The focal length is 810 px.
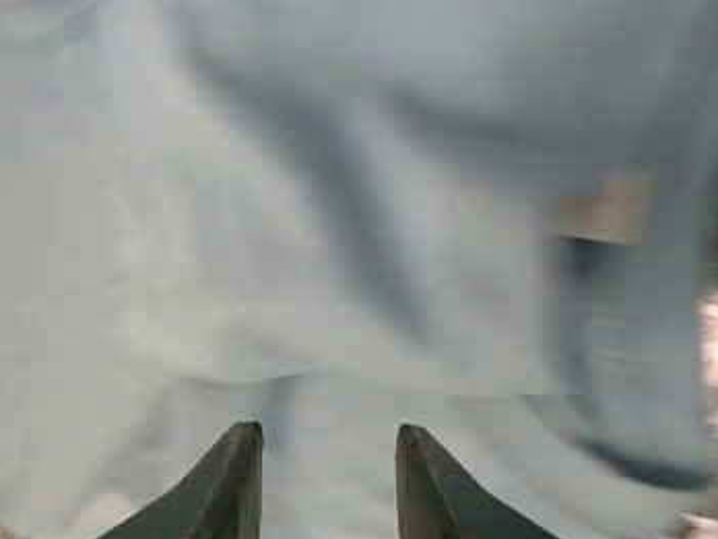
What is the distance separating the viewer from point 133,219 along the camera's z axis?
0.31 meters

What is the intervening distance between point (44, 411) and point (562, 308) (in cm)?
25.1

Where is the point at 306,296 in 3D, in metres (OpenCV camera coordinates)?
(-0.019, 0.010, 0.283)

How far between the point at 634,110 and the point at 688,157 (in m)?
0.02

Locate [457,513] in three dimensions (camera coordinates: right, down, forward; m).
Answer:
(0.012, 0.030, 0.098)

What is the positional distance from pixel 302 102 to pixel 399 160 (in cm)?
3.9

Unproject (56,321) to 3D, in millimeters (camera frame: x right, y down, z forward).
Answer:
(-133, 23, 351)

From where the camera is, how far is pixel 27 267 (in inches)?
13.84

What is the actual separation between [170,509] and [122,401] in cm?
25.6

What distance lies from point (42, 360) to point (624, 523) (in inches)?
10.13

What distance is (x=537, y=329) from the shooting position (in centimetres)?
24.5

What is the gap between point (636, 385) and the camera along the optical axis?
0.23 m

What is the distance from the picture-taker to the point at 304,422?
0.971ft

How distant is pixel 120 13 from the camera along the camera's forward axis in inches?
11.54

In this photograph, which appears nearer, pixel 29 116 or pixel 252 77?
pixel 252 77

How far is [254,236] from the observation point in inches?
11.30

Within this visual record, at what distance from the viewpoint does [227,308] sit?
11.84 inches

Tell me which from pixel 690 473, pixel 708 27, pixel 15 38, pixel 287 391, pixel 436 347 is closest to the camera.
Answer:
pixel 708 27

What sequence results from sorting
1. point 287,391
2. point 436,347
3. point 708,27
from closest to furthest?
point 708,27
point 436,347
point 287,391

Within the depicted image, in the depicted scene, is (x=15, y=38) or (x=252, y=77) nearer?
(x=252, y=77)

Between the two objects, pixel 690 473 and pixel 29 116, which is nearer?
pixel 690 473

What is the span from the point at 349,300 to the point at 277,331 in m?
0.03

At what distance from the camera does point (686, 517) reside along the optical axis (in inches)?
9.28
